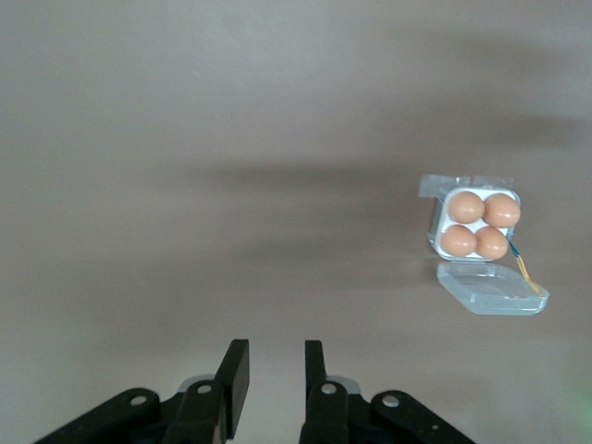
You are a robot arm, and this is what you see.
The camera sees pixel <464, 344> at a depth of 576 millimeters.
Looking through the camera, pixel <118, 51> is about 390 millimeters away.
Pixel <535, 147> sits 472 millimeters from the camera.
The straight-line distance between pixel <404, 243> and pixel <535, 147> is 212 millimeters.
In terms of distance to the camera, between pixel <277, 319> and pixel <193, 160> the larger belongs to pixel <277, 319>.
